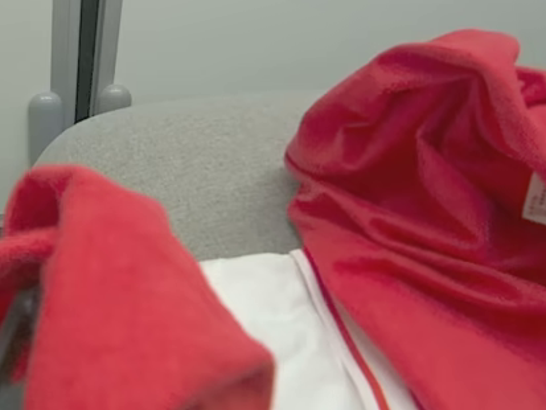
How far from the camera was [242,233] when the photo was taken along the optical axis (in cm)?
33.8

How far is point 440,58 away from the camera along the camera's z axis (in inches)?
10.44

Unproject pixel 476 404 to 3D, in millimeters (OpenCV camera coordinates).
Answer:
(66, 67, 241)

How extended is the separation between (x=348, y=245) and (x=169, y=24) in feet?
1.63

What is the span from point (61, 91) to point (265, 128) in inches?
13.75

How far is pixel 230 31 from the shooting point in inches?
29.92

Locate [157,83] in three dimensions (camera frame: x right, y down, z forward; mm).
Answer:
(-131, -141, 757)

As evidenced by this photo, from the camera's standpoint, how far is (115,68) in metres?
0.72

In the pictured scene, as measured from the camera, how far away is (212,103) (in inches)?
19.03

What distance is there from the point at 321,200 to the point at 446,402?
116 mm

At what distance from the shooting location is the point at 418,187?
29.4 centimetres

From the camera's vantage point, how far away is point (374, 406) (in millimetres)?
242

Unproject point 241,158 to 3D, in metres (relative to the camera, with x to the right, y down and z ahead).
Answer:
(-0.020, -0.028, 0.400)

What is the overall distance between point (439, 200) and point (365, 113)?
1.82 inches

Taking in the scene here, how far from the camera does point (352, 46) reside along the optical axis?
851mm

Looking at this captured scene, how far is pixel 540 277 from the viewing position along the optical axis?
28.2 centimetres
